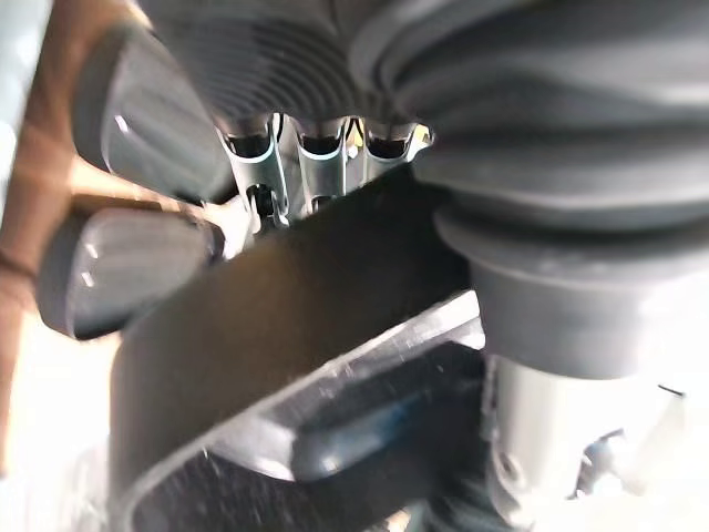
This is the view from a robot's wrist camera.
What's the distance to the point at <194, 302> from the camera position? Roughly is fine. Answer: 4 inches.
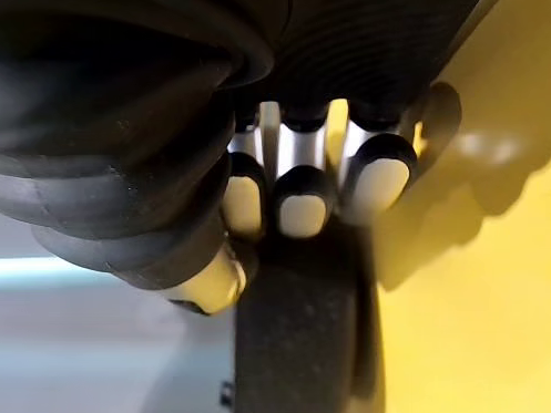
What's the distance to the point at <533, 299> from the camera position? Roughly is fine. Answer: 4 inches.
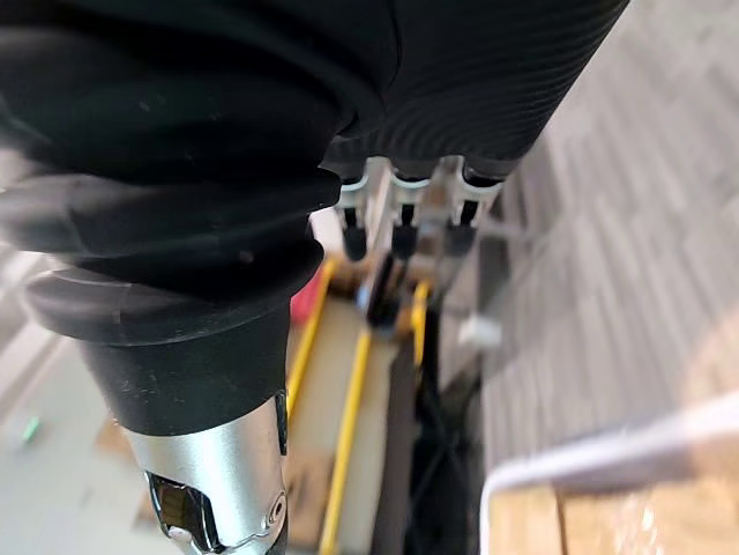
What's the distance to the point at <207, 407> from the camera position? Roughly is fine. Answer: 3 inches.
